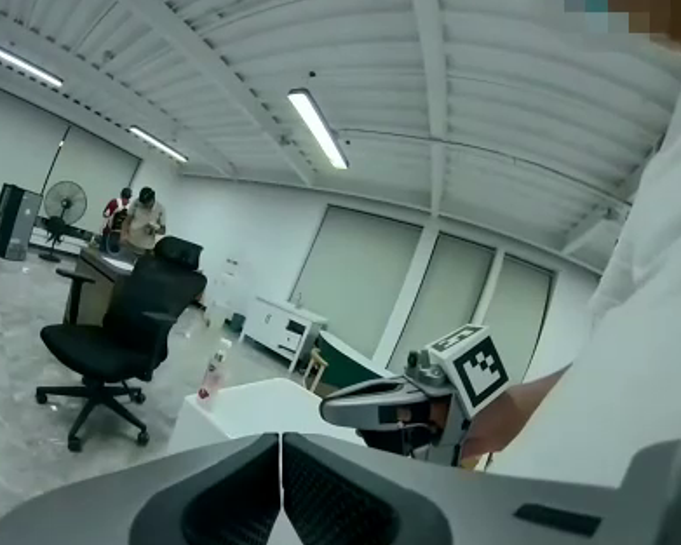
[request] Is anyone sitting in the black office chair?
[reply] No, it's empty.
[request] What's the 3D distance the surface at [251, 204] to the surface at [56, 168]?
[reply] ~391 centimetres.
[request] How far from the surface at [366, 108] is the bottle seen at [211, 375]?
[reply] ~269 centimetres.
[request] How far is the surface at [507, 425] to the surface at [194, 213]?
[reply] ~598 centimetres.
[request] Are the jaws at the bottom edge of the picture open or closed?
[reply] They look closed, with their tips almost touching.
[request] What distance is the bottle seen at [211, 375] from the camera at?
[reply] ~73 centimetres.
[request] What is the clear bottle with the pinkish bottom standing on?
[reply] A white table.
